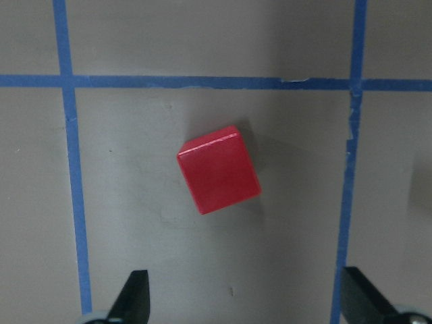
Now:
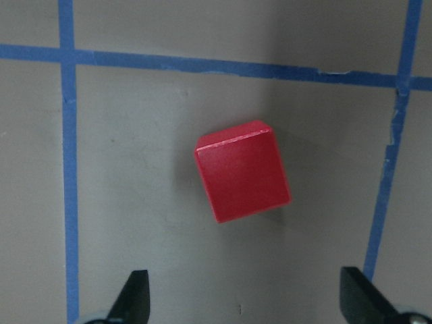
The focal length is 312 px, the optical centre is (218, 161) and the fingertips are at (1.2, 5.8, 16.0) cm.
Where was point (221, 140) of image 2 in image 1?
[199, 144]
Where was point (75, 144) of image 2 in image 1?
[79, 155]
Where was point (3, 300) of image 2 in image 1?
[26, 295]
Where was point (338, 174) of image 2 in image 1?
[307, 168]
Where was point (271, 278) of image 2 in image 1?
[256, 262]
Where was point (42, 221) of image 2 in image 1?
[54, 223]
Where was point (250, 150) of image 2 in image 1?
[223, 152]
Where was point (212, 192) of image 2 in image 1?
[194, 189]
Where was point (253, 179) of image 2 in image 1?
[227, 175]
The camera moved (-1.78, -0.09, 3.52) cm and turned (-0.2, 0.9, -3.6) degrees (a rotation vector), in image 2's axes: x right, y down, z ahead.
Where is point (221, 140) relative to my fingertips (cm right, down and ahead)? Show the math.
Match in image 1: (199, 144)
Lens distortion: small
Corrected for the turn = (199, 144) rotated by (0.2, -0.9, 3.6) degrees = (195, 142)
Shift in x = 195 - 221 = -26 px
Pixels from centre = 195 - 218 = -23 px
Depth = (focal length * move right - pixels from centre * move ahead) / shift = (312 * (-1.78) - (-23) * 3.52) / (-26) = (-555.36 - (-80.96)) / (-26) = -474.4 / (-26) = 18.2 cm
Right of the camera = (x - centre x) * depth / focal length = (221 - 218) * 18.2 / 312 = 0.2 cm
Down from the camera = (y - centre y) * depth / focal length = (140 - 161) * 18.2 / 312 = -1.2 cm
From the fingertips = (right, down, depth) - fingertips = (0.2, -1.2, 18.2) - (1.2, 5.8, 16.0) = (-1.0, -7.0, 2.2) cm
If I closed now, would that point be between the fingertips? no
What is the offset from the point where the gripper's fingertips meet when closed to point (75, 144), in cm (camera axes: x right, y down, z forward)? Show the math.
Match in image 1: (79, 155)
Lens distortion: small
Corrected for the turn = (79, 155) rotated by (0.2, -0.9, 3.6) degrees = (74, 145)
Shift in x = 74 - 75 = -1 px, too small to triangulate
Estimated depth: about 21.8 cm
Right of the camera = (x - centre x) * depth / focal length = (75 - 218) * 21.8 / 312 = -10.0 cm
Down from the camera = (y - centre y) * depth / focal length = (144 - 161) * 21.8 / 312 = -1.2 cm
From the fingertips = (right, down, depth) - fingertips = (-10.0, -1.2, 21.8) - (1.2, 5.8, 16.0) = (-11.2, -7.0, 5.8) cm
If I closed now, would that point be between the fingertips? no
